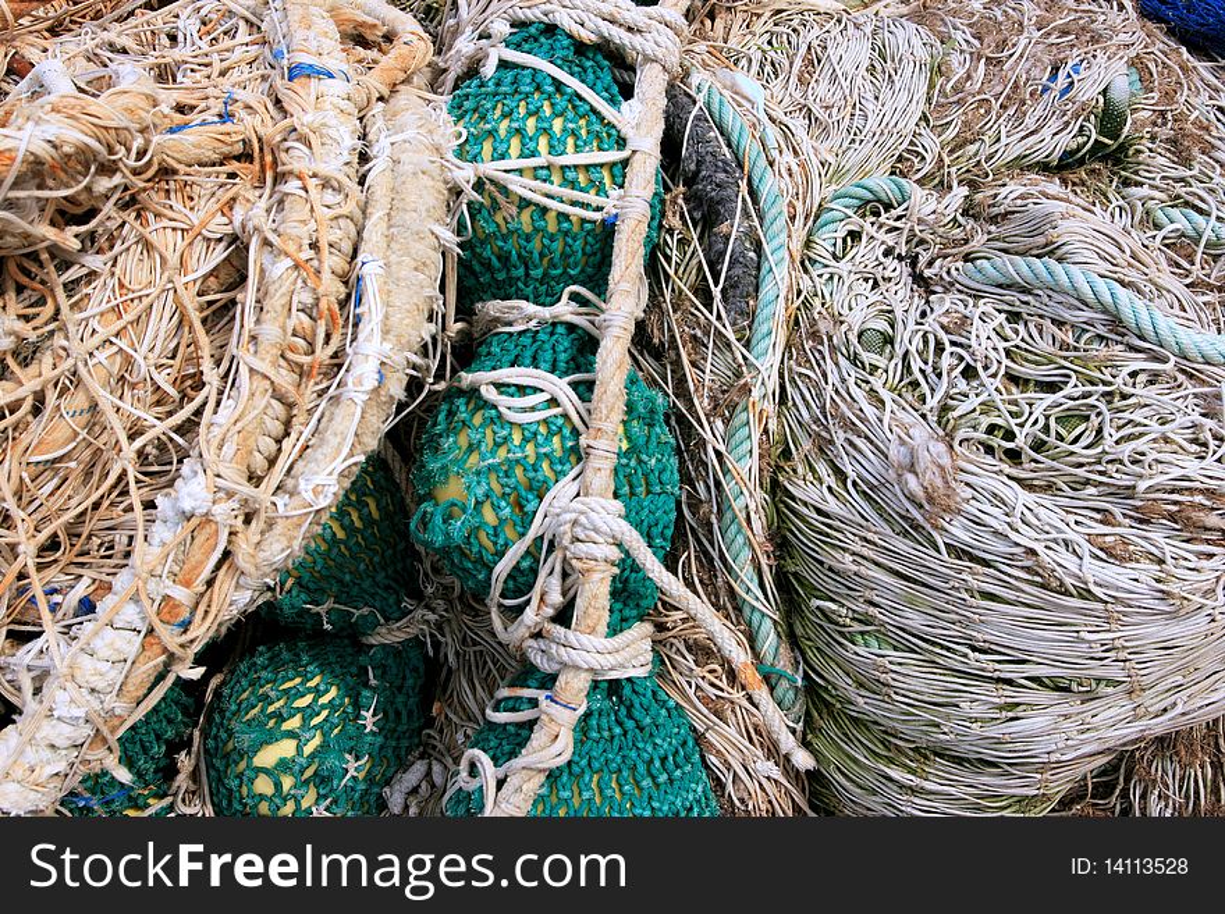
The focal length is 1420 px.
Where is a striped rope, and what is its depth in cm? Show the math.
Pixel: (756, 398)
Endpoints: (706, 81), (795, 721)
Size in pixels = sqrt((795 - 706)^2 + (721 - 81)^2) = 646 px
Actual size: about 54.0 cm
Distance = focal length * actual size / size in pixels = 1420 * 54.0 / 646 = 118.7 cm
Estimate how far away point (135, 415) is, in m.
1.030
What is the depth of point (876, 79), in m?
1.317
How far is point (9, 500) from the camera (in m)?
1.001
